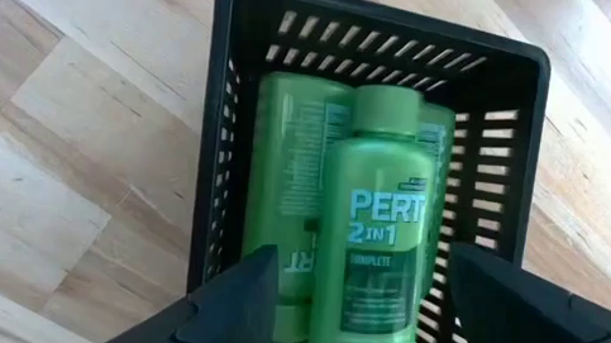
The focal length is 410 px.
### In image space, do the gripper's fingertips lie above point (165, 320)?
Yes

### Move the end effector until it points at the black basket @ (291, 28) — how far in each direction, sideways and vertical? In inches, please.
Left by 0.9 inches / up by 2.3 inches

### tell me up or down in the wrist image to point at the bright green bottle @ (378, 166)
Up

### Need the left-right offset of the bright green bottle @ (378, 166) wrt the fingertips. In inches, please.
Right by 0.2 inches

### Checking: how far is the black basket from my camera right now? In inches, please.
5.0 inches

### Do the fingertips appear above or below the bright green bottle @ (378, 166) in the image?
Below

